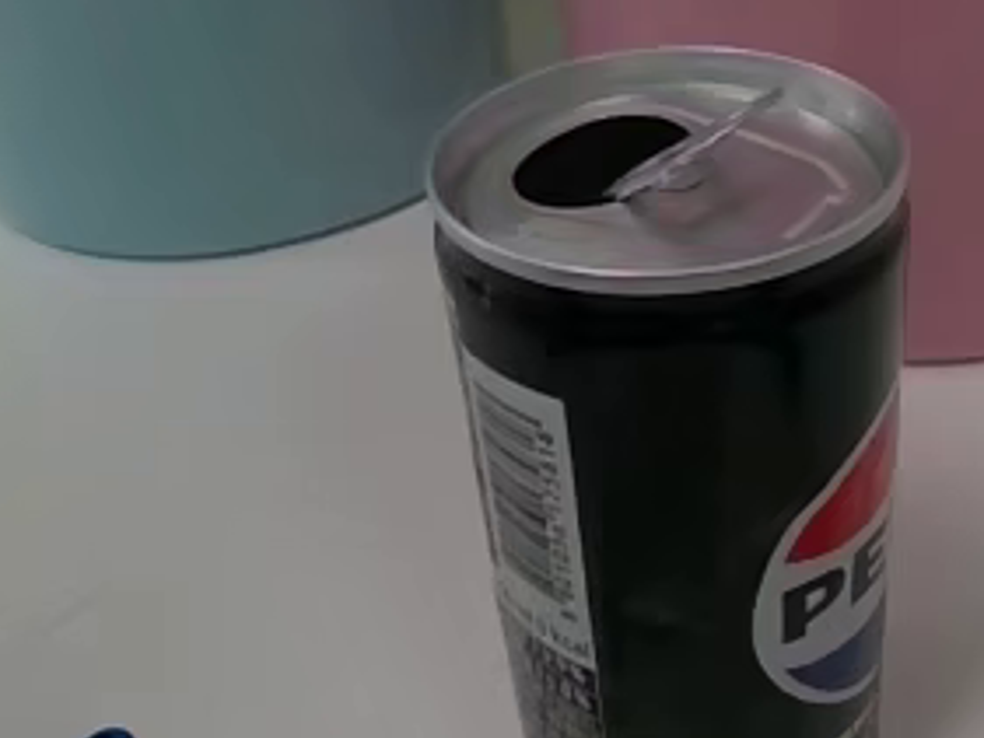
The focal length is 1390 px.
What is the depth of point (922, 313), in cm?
27.3
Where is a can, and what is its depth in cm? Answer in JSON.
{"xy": [677, 463], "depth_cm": 14.1}
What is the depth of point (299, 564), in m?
0.247
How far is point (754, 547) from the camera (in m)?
0.150
